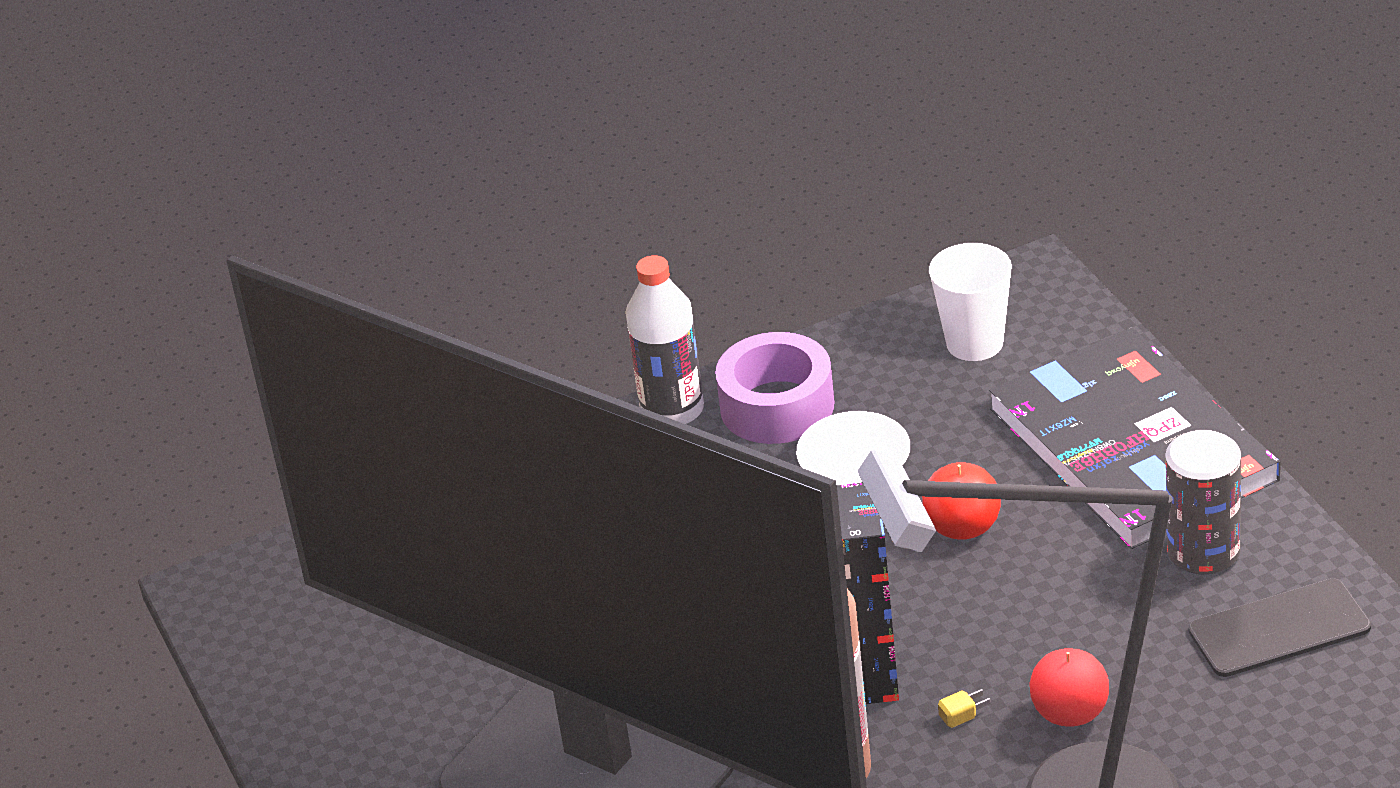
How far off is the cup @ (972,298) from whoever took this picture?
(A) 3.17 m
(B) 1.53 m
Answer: (A) 3.17 m
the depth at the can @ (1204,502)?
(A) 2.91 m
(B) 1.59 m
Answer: (A) 2.91 m
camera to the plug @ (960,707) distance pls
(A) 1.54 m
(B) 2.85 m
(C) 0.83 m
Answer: (B) 2.85 m
